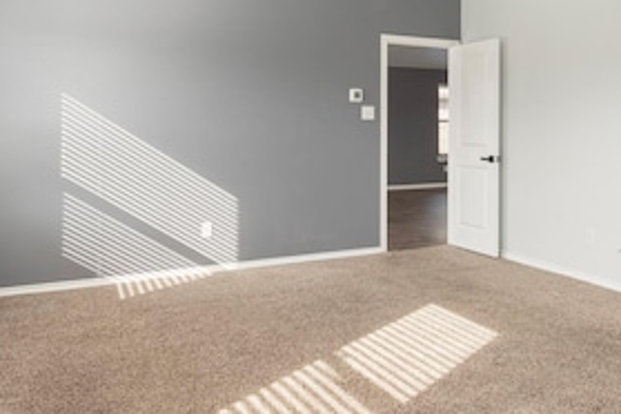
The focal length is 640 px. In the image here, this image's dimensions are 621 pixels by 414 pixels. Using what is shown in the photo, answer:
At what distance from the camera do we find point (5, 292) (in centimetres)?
524

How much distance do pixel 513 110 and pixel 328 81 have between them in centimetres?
173

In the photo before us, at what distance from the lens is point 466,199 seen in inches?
242

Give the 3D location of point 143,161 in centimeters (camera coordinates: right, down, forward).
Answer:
(-126, -39, 540)

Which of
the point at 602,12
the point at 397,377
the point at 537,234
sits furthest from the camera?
the point at 537,234

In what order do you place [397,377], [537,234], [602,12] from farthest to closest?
[537,234], [602,12], [397,377]

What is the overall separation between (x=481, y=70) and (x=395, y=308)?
104 inches

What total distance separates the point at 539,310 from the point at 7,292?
3.81 m

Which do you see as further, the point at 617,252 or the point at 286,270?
the point at 286,270

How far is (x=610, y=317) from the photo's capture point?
389cm

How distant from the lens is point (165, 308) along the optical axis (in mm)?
4696

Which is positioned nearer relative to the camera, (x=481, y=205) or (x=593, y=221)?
(x=593, y=221)

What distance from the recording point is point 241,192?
5694mm

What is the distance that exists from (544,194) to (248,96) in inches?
106

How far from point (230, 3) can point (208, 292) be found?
2.40 metres

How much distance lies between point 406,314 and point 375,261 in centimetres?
161

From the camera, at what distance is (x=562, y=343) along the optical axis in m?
3.49

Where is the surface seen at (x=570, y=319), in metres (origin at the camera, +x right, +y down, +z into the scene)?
(1.67, 0.72, 3.91)

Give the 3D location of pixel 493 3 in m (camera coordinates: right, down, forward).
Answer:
(1.75, -1.95, 5.70)

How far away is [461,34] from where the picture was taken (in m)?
6.24

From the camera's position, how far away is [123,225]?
542 cm

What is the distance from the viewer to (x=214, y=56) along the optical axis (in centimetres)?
550

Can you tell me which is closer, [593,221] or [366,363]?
[366,363]
